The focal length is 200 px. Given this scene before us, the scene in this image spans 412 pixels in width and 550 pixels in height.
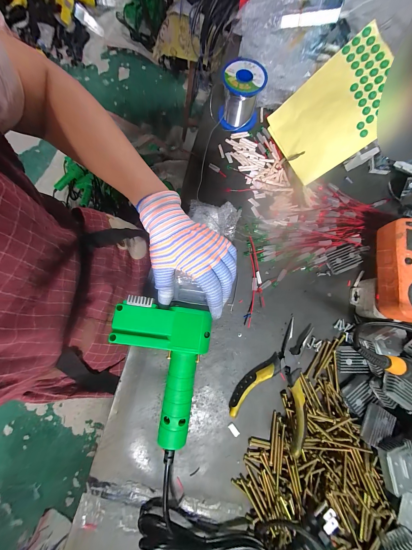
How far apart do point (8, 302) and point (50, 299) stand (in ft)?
0.169

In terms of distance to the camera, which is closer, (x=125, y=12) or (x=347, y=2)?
(x=347, y=2)

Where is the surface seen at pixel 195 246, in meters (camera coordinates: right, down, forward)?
(-0.012, -0.033, 0.231)

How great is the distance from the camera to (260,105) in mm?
352

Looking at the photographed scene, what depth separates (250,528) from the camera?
245 millimetres

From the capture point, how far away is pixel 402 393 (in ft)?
0.775

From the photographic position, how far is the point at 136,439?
25.9 cm

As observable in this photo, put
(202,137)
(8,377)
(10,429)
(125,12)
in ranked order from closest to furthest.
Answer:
(8,377) → (202,137) → (10,429) → (125,12)

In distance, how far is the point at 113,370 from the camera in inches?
15.50

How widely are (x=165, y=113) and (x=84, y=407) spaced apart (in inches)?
68.46

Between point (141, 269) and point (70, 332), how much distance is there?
0.170 m

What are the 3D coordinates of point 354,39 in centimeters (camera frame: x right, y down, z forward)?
(20.0, -31.6, 26.8)

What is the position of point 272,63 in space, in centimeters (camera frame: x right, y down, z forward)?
(10.7, -33.9, 32.0)

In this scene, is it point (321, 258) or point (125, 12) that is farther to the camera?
point (125, 12)

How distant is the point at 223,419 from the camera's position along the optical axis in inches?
10.38

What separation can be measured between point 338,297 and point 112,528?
41.8 cm

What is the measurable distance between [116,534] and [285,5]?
78.7 centimetres

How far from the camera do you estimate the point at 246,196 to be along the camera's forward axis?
0.324 m

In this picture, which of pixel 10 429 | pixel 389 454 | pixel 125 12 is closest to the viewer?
pixel 389 454

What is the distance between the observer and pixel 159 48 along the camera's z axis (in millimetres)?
803

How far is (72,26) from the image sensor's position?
4.723ft

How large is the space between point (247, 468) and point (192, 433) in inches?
3.20
